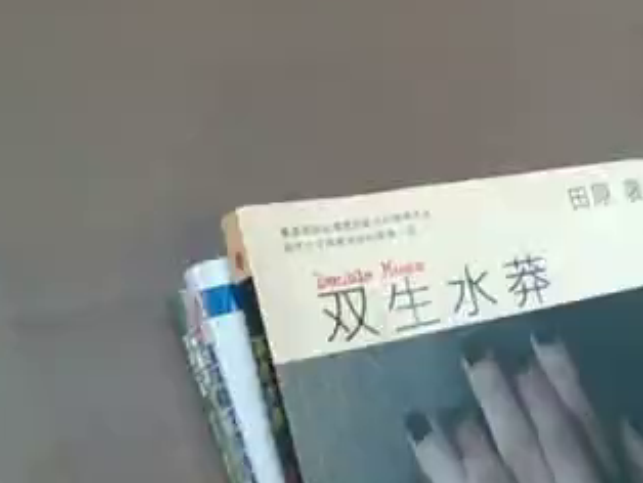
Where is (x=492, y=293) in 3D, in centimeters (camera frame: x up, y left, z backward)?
(-1.8, -5.9, -26.9)

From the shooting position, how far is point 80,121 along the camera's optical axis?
31.3 cm

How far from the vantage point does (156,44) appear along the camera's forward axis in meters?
0.33

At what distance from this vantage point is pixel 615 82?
39.6 centimetres

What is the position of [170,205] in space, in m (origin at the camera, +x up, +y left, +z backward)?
(0.013, 0.054, -0.311)

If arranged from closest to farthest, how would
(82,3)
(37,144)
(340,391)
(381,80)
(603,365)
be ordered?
(340,391), (603,365), (37,144), (82,3), (381,80)

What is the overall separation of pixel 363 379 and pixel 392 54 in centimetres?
17.1

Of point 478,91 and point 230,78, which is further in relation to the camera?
point 478,91

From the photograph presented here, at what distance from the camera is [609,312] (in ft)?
0.92

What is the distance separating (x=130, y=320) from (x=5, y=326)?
3.9 cm

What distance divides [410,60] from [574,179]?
4.11 inches

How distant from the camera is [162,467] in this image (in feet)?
0.91

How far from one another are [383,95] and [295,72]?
0.04 metres

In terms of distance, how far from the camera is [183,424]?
0.931 ft

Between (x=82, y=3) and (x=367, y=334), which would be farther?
(x=82, y=3)

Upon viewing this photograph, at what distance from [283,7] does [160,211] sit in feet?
0.36

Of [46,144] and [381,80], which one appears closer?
[46,144]

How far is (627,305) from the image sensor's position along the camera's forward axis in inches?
11.19

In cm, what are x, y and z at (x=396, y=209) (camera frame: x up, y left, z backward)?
(1.0, -2.6, -26.8)

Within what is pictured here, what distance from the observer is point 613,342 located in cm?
27.7

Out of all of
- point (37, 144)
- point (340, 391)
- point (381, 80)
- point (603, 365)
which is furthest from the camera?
point (381, 80)

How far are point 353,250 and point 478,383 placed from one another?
0.198ft

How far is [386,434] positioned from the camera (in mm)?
245
